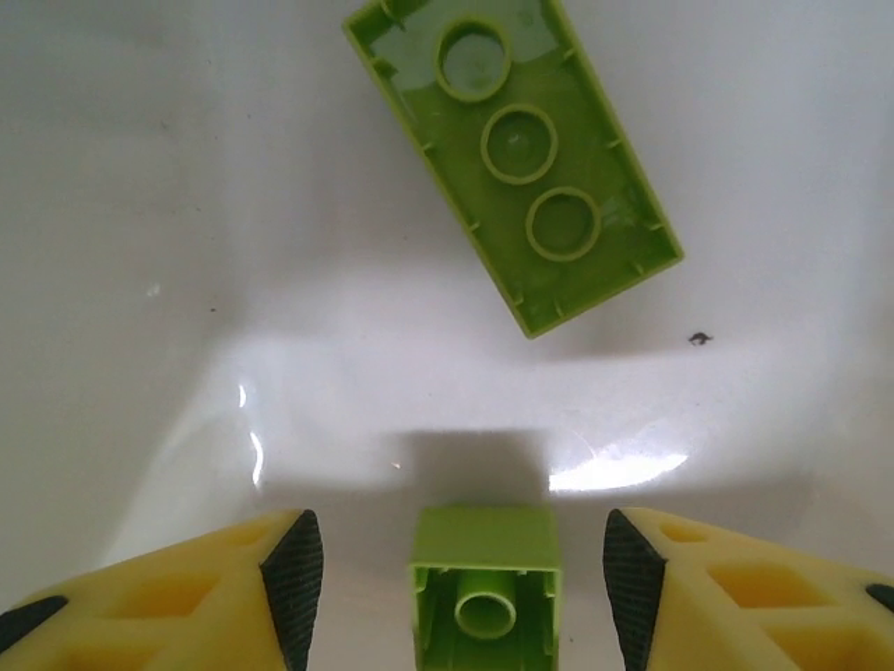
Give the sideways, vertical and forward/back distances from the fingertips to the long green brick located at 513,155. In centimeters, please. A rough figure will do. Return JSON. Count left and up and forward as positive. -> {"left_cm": -1, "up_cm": 6, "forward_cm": 3}
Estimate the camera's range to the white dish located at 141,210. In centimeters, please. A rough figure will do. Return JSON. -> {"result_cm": 12}
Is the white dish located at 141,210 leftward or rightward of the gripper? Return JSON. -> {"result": "left"}
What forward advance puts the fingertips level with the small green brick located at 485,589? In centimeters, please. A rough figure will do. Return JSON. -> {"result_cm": 1}
